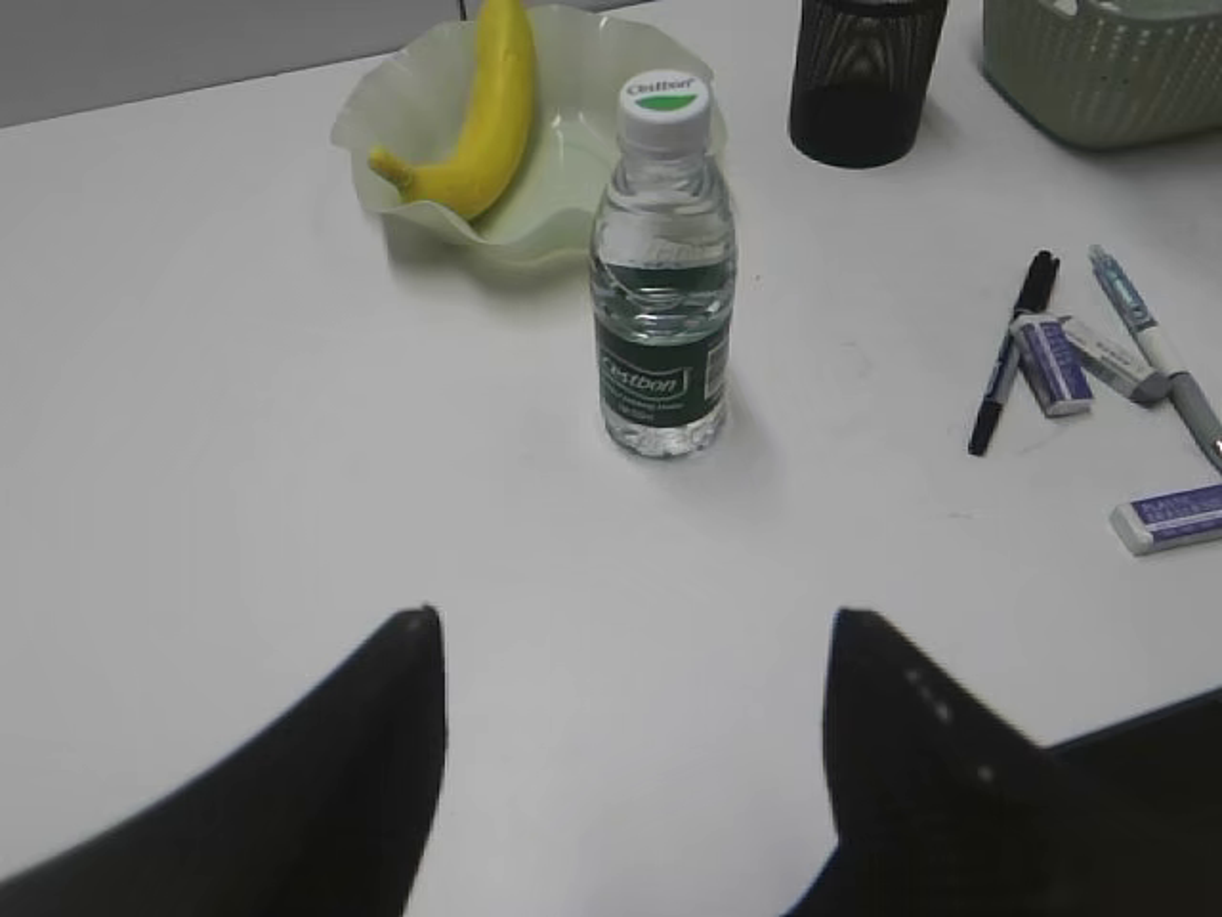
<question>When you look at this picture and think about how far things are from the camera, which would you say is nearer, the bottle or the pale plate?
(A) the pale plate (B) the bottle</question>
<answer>(B)</answer>
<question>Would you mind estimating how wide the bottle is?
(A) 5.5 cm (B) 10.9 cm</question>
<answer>(A)</answer>
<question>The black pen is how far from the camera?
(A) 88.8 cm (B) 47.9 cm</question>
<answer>(B)</answer>
